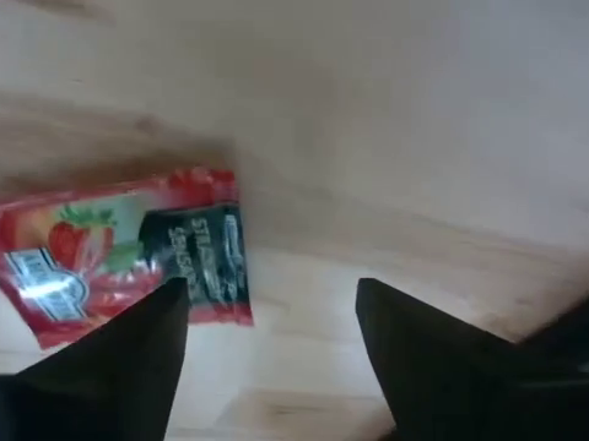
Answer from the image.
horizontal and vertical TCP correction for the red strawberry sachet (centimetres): 5 left, then 1 up
